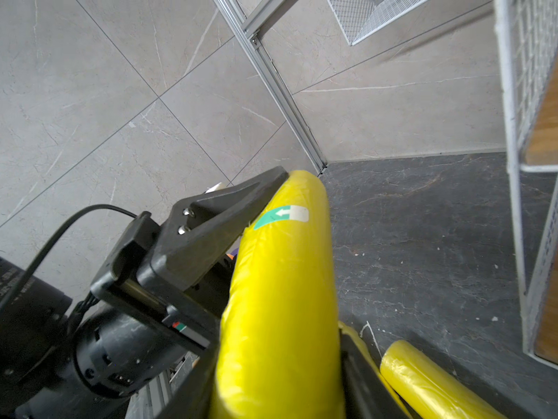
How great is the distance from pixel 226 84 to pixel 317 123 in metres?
0.282

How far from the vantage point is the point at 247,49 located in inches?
25.25

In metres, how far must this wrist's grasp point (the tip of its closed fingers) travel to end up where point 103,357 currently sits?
0.110

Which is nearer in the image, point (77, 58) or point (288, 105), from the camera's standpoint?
point (77, 58)

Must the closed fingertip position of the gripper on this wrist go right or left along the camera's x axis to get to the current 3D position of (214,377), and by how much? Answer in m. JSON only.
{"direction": "left", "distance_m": 0.023}

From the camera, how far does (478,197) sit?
381mm

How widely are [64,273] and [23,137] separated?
0.251 m

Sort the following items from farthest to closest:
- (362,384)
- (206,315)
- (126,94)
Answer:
1. (126,94)
2. (206,315)
3. (362,384)

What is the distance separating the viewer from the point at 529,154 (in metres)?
0.121

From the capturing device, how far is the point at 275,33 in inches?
23.20

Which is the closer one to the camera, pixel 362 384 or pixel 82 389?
pixel 362 384

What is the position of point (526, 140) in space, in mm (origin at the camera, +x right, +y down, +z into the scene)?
(135, -35, 124)

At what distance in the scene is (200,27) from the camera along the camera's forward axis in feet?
1.913

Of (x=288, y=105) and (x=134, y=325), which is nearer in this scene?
(x=134, y=325)

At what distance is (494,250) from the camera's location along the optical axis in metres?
0.318

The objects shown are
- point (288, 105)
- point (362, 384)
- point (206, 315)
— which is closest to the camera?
point (362, 384)

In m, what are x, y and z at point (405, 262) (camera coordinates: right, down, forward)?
(0.212, 0.082, 0.386)

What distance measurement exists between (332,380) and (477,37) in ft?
1.607

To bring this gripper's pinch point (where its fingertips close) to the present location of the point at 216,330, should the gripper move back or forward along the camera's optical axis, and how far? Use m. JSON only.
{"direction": "forward", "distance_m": 0.034}

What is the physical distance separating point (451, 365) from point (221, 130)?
631mm

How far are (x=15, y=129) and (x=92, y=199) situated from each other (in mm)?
157

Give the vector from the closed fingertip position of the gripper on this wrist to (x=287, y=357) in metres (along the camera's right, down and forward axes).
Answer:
(-0.001, -0.012, -0.028)

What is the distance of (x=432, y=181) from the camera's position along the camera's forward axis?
0.460m

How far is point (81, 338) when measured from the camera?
0.143 m

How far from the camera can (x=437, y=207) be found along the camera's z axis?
416 millimetres

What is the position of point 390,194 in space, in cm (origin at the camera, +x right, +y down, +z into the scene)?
(24.6, -3.0, 50.6)

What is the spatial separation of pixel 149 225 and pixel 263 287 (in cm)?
9.4
